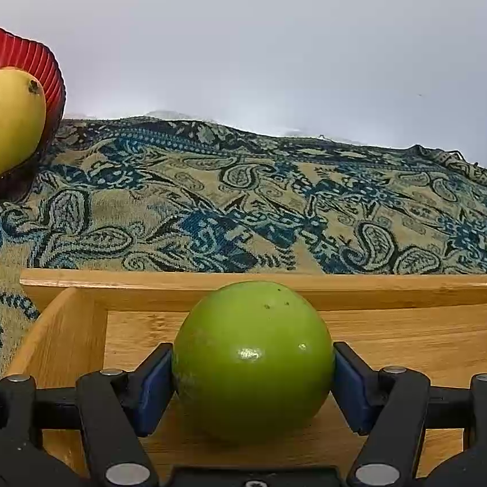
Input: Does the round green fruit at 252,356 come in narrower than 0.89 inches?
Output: no
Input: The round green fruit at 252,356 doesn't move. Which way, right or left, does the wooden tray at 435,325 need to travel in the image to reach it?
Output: left
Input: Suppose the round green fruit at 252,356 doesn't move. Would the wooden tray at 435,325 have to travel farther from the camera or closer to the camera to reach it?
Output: closer
